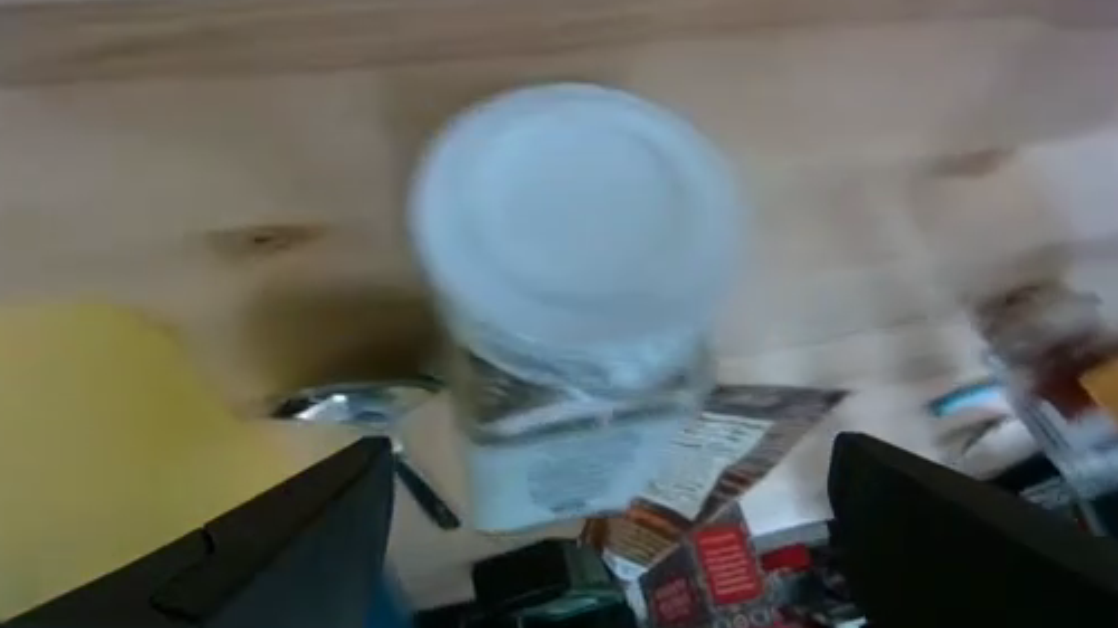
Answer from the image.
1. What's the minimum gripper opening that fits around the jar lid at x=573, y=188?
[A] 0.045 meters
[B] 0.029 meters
A
